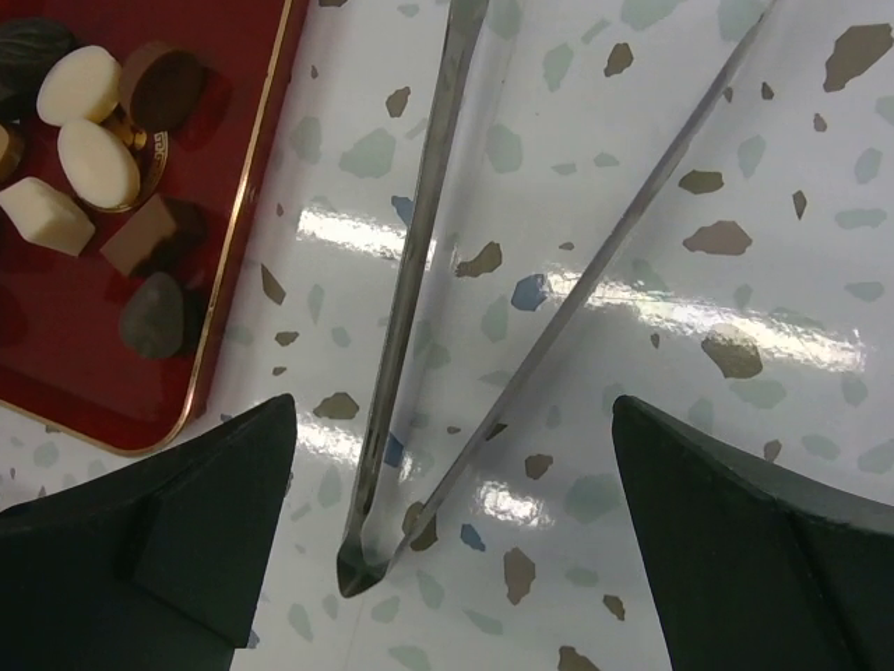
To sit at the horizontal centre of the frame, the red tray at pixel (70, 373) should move right.
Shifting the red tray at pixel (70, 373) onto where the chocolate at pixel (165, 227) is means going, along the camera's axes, 63 mm to the right, 59 mm up and 36 mm back.
